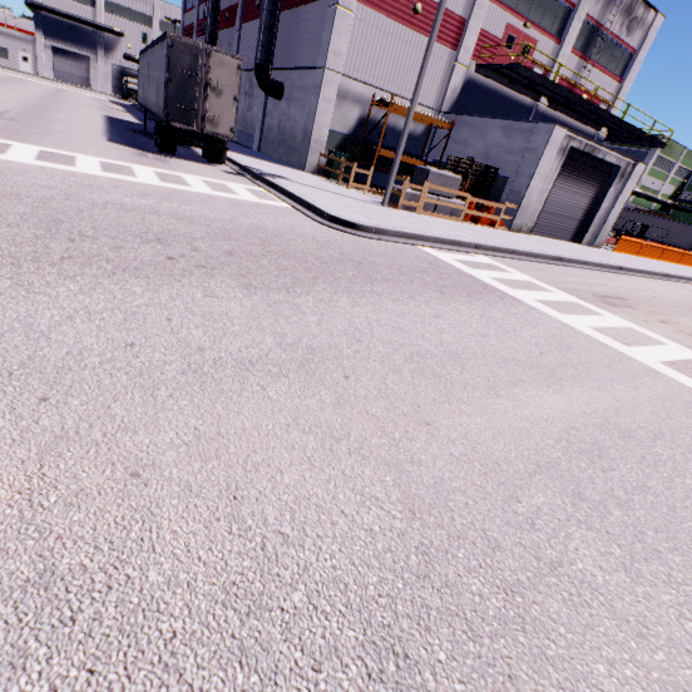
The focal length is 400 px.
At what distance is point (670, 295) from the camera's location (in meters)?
16.5

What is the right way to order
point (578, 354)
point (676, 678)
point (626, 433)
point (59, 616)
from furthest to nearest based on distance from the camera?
point (578, 354), point (626, 433), point (676, 678), point (59, 616)

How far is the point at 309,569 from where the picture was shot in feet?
7.11

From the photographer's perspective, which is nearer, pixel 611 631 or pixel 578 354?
pixel 611 631

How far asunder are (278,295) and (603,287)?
41.7 ft

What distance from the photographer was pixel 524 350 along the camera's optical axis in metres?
6.26

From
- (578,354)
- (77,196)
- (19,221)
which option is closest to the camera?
(19,221)

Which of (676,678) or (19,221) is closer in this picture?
(676,678)

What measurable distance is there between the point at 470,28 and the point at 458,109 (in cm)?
392

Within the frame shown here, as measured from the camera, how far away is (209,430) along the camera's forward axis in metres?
2.91

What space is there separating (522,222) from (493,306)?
1528 cm

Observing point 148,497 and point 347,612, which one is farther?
point 148,497

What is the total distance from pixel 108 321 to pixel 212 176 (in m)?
12.1

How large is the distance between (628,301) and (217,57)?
1641 cm

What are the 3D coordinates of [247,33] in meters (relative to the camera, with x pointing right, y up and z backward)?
(-7.30, 23.00, -29.56)

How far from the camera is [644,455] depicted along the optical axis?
430 cm

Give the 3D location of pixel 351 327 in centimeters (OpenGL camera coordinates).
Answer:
(6, 23, -529)

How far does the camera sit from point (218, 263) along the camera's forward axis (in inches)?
243

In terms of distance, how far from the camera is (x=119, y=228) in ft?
21.1

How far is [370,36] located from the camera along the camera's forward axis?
20.7 m

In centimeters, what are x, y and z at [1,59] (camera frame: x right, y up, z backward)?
(-5141, 4269, -5829)

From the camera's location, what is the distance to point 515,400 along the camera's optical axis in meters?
4.66

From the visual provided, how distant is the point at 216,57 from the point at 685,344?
676 inches
